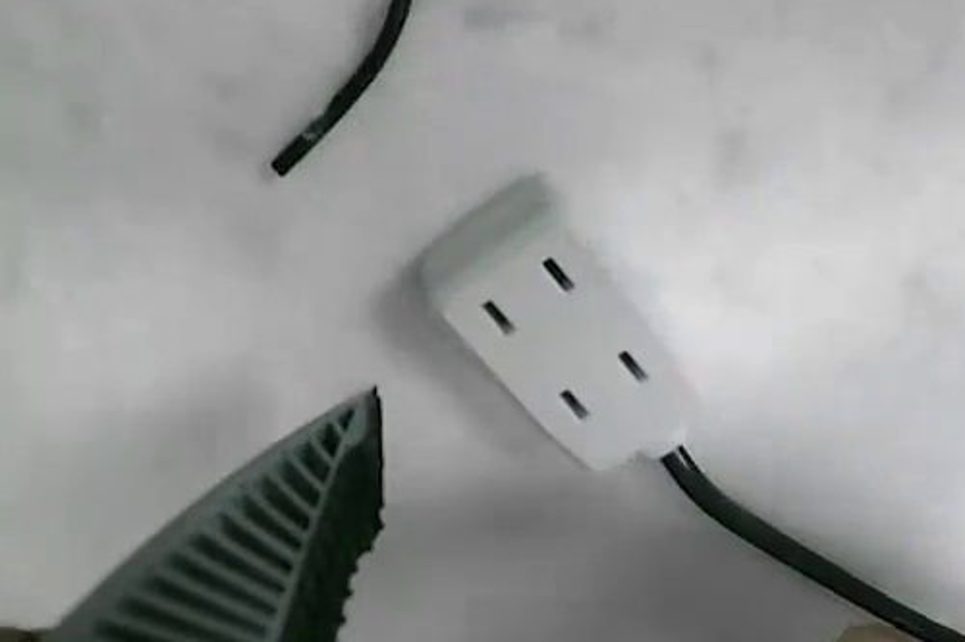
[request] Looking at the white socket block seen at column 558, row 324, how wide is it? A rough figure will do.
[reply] 28 mm.
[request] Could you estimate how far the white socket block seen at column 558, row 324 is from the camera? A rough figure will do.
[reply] 162 mm.
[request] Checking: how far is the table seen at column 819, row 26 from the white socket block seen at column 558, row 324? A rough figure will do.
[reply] 66 mm.
